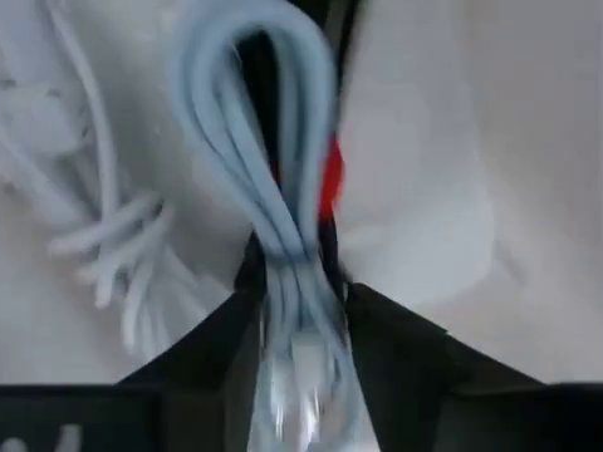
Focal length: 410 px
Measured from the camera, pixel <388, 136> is 5 in away.
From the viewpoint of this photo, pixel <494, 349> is 7 in away.
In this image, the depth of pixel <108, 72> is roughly 4 in.
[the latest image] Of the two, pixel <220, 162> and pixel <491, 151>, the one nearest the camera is pixel <220, 162>.
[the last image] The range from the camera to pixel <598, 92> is 5 in.
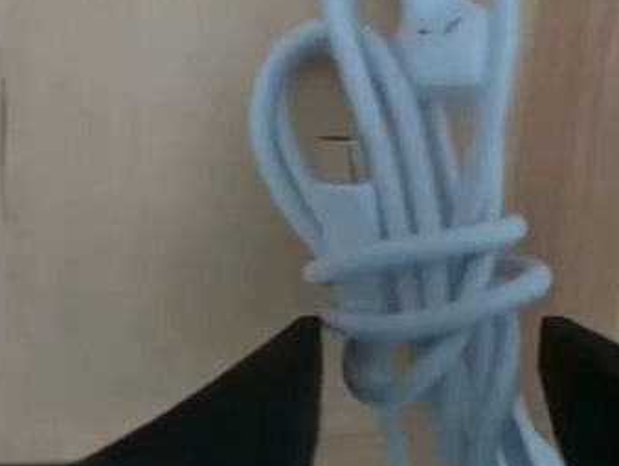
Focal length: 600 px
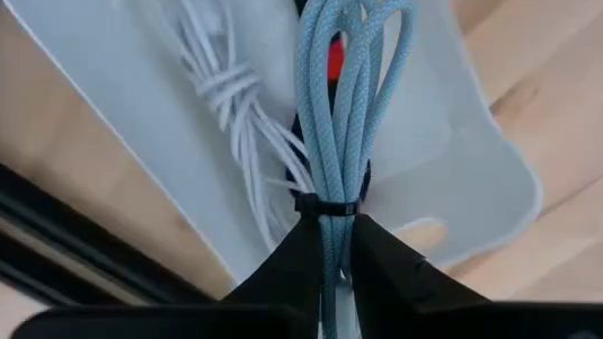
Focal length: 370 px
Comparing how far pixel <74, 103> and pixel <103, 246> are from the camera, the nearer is pixel <74, 103>.
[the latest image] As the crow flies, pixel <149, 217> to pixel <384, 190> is 6 in.
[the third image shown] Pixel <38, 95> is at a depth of 8 in.
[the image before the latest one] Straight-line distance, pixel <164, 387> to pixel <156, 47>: 3 in.
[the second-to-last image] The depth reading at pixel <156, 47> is 5 in.
